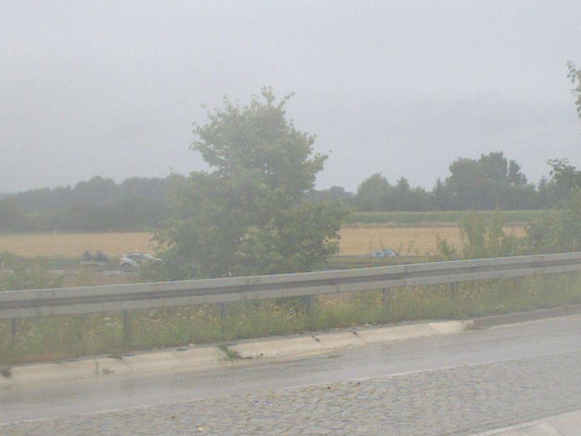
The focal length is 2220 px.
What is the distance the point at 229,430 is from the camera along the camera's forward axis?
592 inches

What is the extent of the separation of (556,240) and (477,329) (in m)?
11.6

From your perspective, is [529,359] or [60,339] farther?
[60,339]

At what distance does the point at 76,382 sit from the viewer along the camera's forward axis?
22.8 meters

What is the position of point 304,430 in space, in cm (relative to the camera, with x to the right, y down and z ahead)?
(9, 144, 1511)

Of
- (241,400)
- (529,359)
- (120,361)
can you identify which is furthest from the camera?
(120,361)

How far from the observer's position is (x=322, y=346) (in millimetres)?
27768

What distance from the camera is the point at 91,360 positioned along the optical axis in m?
24.2

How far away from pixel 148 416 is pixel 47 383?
671 centimetres

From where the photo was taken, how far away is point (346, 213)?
38.4 meters

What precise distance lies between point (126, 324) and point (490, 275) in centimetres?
761

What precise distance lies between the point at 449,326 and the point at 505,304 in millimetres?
2098

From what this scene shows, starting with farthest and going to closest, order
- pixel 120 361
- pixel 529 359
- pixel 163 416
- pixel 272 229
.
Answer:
pixel 272 229
pixel 120 361
pixel 529 359
pixel 163 416

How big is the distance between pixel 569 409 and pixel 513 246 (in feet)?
74.0

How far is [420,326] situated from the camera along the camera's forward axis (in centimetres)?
3010

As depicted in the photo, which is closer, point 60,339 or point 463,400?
point 463,400

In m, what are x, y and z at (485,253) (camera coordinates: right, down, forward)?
(3.44, 0.62, 39.04)

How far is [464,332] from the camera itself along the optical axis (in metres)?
30.4

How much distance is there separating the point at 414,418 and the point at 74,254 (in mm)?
16313

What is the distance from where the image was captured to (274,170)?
3724cm

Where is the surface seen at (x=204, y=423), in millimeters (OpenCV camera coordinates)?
(-598, 1418, 15441)

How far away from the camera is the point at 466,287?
3292 centimetres
